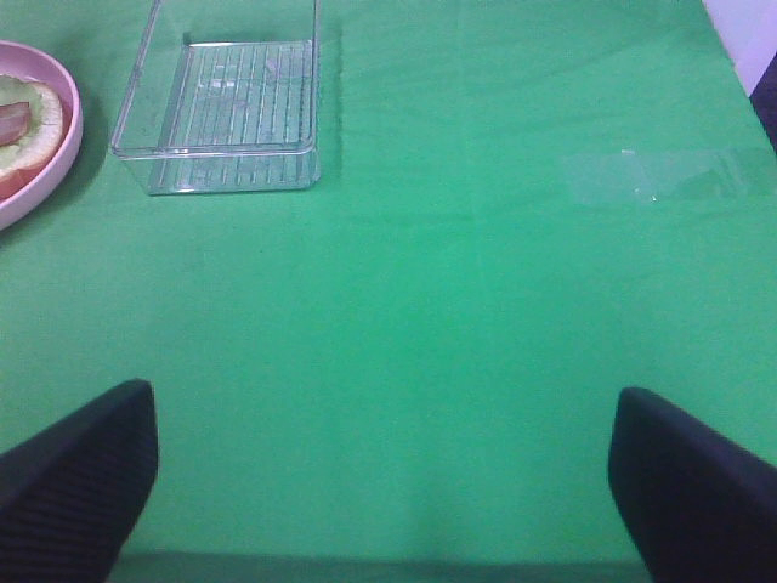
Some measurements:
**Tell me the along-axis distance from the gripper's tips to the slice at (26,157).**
Estimated 32.7 centimetres.

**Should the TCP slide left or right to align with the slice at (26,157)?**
Hmm, left.

